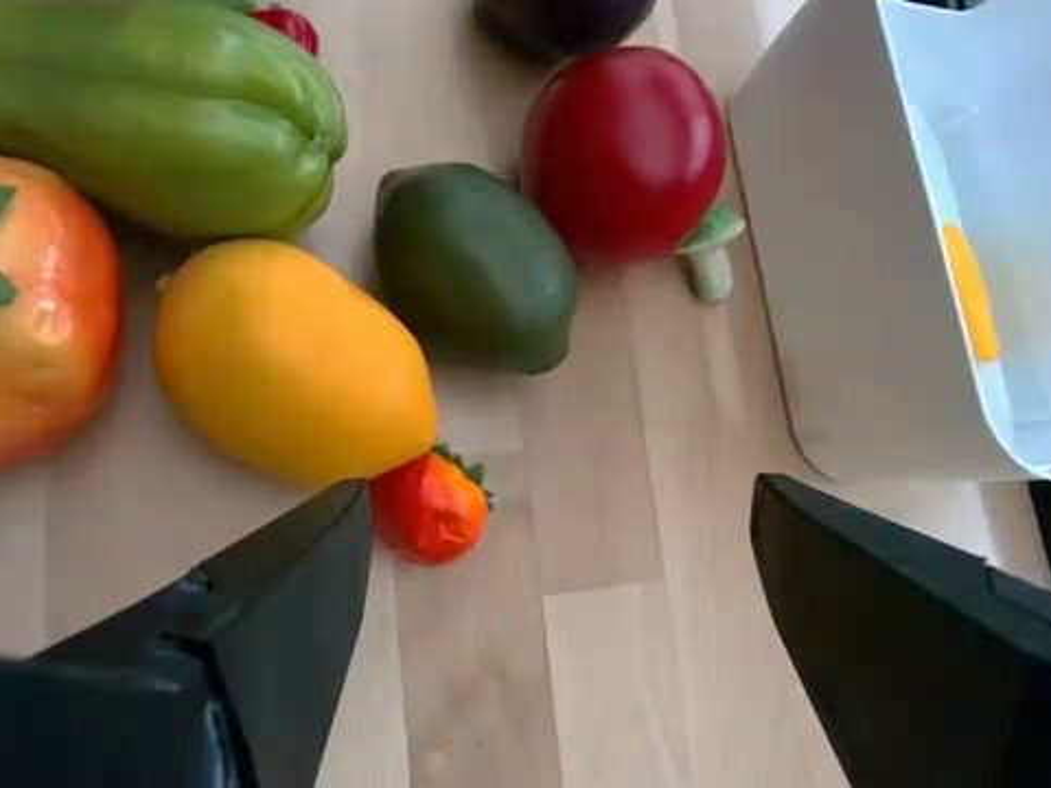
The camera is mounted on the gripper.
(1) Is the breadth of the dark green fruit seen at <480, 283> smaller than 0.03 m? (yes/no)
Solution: no
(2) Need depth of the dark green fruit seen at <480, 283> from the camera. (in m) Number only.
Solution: 0.202
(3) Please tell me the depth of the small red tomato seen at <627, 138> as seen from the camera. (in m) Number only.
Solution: 0.220
